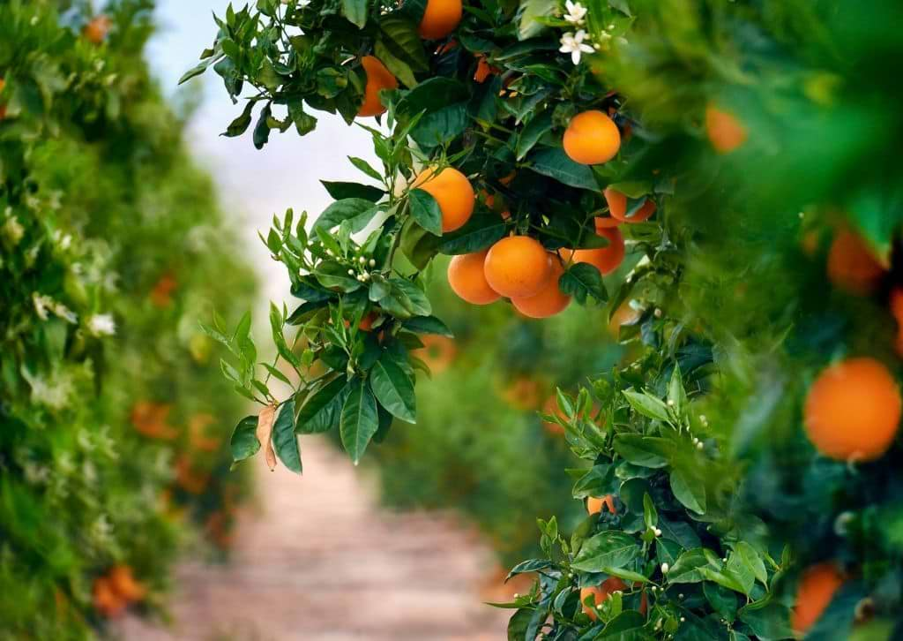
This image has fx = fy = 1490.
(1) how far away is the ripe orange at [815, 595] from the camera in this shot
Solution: 1.23 m
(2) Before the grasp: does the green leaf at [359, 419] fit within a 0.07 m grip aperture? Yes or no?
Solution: yes
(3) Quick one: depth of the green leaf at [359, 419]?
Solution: 1.61 m
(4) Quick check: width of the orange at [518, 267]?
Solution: 0.08 m
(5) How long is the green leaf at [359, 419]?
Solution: 0.09 m
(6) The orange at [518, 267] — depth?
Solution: 1.68 m
